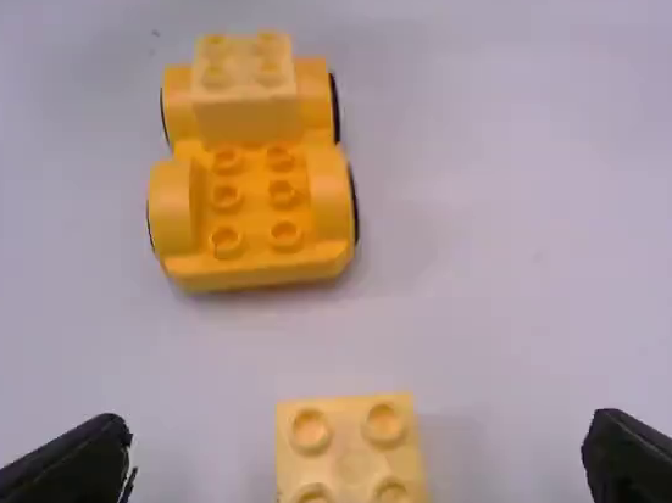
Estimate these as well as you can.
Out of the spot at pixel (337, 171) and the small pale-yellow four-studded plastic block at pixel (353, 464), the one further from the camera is the spot at pixel (337, 171).
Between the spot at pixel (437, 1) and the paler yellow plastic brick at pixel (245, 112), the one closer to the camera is the paler yellow plastic brick at pixel (245, 112).
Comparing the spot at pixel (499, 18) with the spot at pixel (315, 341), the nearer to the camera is the spot at pixel (315, 341).
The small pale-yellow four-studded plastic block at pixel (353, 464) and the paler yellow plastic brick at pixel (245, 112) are 11.0 cm apart.
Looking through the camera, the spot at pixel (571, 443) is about 12.8 cm away.
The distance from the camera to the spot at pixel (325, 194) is 14.0 cm.
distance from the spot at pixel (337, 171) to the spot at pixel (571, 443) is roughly 10.2 cm
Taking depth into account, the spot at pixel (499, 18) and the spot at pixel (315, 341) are 21.1 cm apart.
